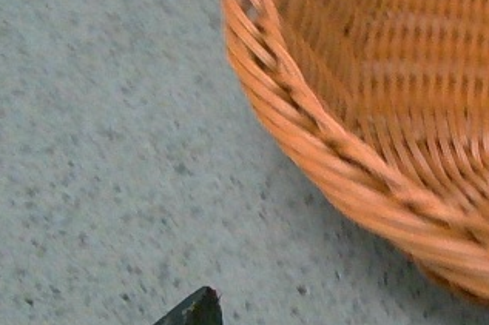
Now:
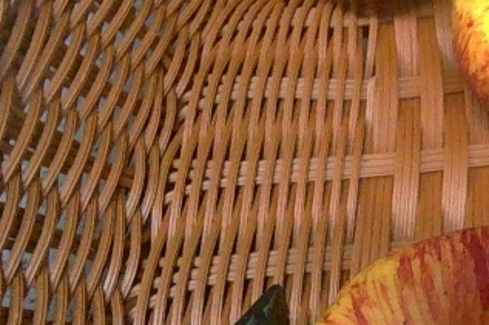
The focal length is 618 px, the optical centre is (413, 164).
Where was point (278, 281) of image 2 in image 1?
[462, 34]
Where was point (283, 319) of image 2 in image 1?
on the gripper
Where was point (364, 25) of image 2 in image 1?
out of view
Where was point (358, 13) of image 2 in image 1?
out of view
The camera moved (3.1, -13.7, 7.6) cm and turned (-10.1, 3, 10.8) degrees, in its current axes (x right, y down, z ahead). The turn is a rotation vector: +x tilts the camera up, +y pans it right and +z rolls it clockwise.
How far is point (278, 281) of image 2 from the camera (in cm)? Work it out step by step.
Same point in image 1: (462, 34)
Lens distortion: small
With the camera's turn undone = (462, 34) rotated by (10.1, -3, -10.8) degrees = (394, -89)
Disparity in y = -89 - 281 = -370 px
Pixels from centre = -89 - 164 = -253 px
Depth = (focal length × move down - pixels from centre × move ahead) / disparity = (618 × (-13.7) - (-253) × 7.6) / (-370) = (-8466.6 - (-1922.8)) / (-370) = -6543.8 / (-370) = 17.7 cm
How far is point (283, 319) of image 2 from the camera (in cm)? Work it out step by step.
Same point in image 1: it moves with the camera, so can't triangulate
Estimated depth ≈ 8.8 cm
